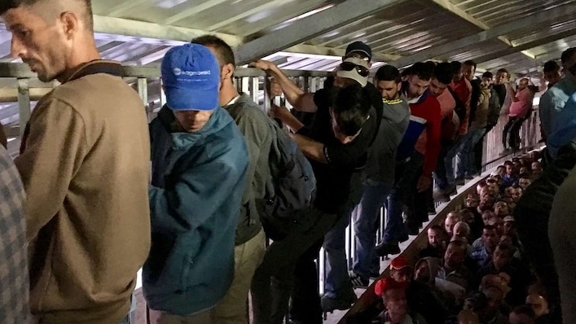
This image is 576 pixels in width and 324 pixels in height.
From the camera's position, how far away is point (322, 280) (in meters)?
3.81

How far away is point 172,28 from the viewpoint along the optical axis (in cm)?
239

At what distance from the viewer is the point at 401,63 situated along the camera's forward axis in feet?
15.8

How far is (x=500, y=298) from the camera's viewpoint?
350 centimetres

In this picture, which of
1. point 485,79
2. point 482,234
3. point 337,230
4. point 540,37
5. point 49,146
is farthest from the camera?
point 540,37

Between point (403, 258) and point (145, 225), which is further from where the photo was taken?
point (403, 258)

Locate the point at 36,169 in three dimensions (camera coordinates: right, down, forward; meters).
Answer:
(-0.48, 0.01, 1.07)

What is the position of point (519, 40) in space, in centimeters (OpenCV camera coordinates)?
(379, -199, 887)

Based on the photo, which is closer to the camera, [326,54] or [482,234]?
[326,54]

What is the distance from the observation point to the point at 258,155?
6.72 ft

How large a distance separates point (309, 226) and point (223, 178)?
3.74 feet

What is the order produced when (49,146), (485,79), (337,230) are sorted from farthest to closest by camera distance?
1. (485,79)
2. (337,230)
3. (49,146)

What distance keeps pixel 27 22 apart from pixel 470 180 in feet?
22.2

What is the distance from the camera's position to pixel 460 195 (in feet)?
20.7

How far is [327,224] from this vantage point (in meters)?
2.74

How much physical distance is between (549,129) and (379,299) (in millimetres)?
1576

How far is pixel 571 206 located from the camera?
135cm

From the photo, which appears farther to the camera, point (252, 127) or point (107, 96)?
point (252, 127)

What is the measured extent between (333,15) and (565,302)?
1.64 metres

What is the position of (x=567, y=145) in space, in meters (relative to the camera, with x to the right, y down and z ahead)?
(0.95, -0.06, 1.85)

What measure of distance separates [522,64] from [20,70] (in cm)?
1264

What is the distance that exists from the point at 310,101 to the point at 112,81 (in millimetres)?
1760

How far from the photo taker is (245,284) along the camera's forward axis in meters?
2.01
